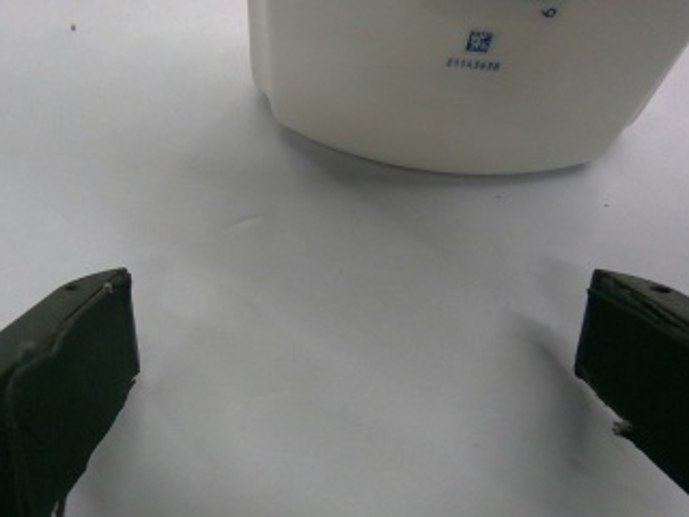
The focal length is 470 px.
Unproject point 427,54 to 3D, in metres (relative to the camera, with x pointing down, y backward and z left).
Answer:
(-0.039, -0.091, -0.016)

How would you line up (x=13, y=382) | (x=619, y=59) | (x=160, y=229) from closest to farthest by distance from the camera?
(x=13, y=382)
(x=619, y=59)
(x=160, y=229)

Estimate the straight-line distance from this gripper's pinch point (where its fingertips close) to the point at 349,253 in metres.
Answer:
0.010

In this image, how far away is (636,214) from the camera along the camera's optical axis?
123mm

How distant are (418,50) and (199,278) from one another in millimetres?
69

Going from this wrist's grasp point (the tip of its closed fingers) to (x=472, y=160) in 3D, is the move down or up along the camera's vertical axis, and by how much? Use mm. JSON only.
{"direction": "up", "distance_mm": 32}

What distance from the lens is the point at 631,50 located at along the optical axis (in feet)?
0.301

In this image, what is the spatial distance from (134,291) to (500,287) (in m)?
0.086

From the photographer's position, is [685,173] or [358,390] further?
[685,173]

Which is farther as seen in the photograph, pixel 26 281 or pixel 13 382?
pixel 26 281

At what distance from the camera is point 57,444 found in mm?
62

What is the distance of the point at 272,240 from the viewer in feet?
0.378

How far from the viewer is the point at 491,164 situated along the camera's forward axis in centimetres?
11.8

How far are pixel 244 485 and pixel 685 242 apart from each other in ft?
0.386

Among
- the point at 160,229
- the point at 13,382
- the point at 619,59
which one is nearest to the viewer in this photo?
the point at 13,382

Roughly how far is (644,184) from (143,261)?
131 mm

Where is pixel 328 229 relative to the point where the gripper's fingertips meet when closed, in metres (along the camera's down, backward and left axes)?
(-0.016, -0.005, 0.005)

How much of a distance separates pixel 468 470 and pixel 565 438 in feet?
0.070

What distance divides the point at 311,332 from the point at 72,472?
5.3 centimetres

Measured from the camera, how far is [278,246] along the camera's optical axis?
4.50 inches

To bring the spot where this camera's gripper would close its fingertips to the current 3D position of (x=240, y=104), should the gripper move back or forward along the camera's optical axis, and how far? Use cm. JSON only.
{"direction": "forward", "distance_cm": 2.4}

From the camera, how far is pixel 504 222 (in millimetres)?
120

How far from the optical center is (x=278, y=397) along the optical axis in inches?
3.84

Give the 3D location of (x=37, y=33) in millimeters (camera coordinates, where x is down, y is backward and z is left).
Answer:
(-75, -149, 103)

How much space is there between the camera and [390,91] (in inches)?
3.98

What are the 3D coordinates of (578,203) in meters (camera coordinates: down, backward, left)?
(-0.014, -0.124, -0.060)
